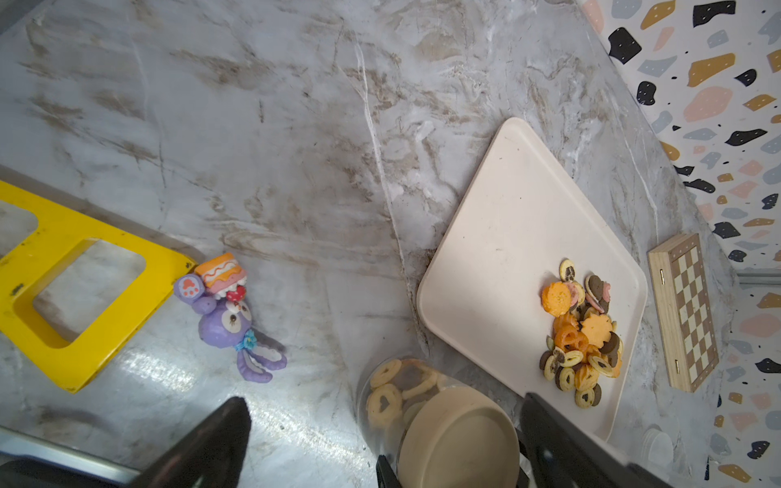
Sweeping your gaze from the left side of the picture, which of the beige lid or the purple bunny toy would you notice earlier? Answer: the purple bunny toy
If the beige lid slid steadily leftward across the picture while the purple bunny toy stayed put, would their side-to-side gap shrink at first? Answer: yes
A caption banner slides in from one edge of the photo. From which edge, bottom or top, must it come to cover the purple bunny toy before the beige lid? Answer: top
